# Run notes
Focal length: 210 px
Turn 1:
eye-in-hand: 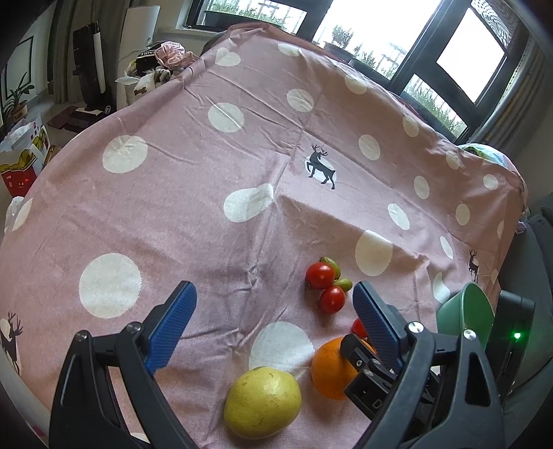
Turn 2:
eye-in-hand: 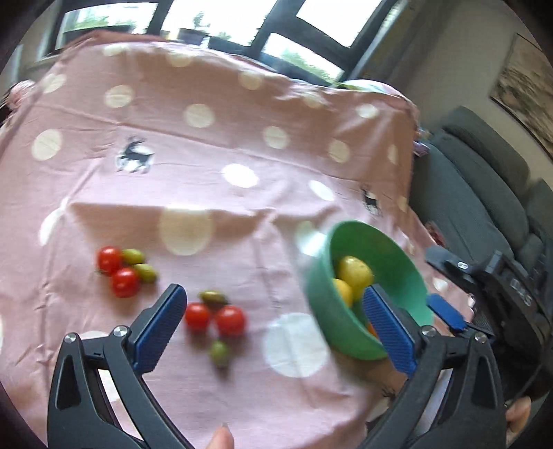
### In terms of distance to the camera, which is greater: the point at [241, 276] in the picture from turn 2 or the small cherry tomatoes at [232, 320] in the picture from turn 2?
point at [241, 276] in the picture from turn 2

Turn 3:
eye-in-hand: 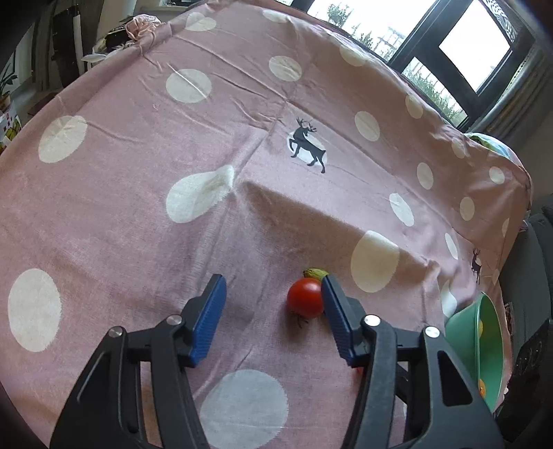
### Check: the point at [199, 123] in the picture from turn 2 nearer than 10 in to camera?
No

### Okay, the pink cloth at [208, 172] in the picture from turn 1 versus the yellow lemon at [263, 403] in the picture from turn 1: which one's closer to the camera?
yellow lemon

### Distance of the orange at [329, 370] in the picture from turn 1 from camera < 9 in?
Yes

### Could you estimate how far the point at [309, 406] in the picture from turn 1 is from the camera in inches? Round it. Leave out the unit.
6

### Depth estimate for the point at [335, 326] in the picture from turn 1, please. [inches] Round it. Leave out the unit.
8

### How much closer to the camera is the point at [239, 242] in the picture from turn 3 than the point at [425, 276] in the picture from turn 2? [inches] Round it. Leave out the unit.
13

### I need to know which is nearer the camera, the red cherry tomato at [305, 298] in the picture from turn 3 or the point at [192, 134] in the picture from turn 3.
red cherry tomato at [305, 298] in the picture from turn 3

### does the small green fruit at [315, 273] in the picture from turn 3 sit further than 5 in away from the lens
Yes

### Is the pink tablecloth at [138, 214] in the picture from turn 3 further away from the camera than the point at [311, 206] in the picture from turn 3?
No

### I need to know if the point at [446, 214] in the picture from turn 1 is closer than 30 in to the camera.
Yes

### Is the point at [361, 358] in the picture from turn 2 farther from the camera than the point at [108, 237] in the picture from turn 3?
Yes

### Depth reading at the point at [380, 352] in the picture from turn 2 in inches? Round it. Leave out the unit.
7

